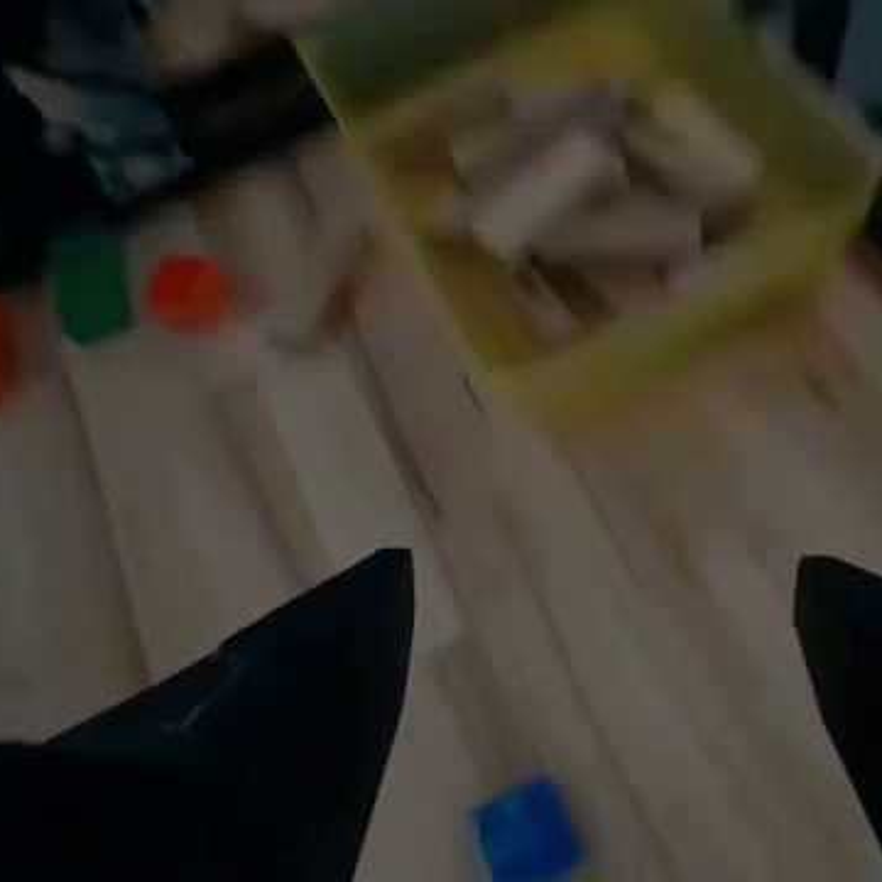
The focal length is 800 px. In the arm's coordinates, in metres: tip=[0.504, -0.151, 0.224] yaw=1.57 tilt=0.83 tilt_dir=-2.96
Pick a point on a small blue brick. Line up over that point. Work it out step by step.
Small blue brick: pixel (523, 829)
Going straight down, the gripper lands at: (675, 742)
Gap right in the picture: about -0.056 m
Gap up in the picture: about -0.031 m
Picture right, in the arm's axes = (cos(yaw), sin(yaw)) = (cos(1.57), sin(1.57)) = (0.001, 1.000)
Picture up, in the arm's axes = (-sin(yaw), cos(yaw)) = (-1.000, 0.001)
Move = gap right * picture right + gap up * picture up = -0.056 * (0.001, 1.000) + (-0.031) * (-1.000, 0.001) = (0.031, -0.056) m
Goal = tip + move = (0.504, -0.151) + (0.031, -0.056) = (0.535, -0.207) m
Distance to move = sqrt(0.031^2 + (-0.056)^2) = 0.064 m
Lined up already (within 0.02 m)? 0.064 >= 0.02, so no
